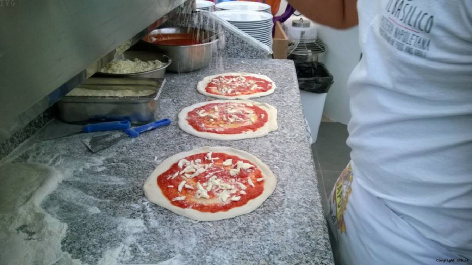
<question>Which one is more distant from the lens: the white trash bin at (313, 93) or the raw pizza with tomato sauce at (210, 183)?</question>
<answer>the white trash bin</answer>
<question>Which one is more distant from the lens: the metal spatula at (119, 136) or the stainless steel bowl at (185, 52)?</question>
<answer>the stainless steel bowl</answer>
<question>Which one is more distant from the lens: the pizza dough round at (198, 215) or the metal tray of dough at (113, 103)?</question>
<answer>the metal tray of dough</answer>
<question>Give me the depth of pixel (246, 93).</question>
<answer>149.9 centimeters</answer>
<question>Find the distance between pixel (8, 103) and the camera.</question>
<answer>60.7 centimeters</answer>
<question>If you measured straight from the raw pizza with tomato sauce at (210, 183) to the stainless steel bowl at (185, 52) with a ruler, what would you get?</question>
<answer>68.6 centimeters</answer>
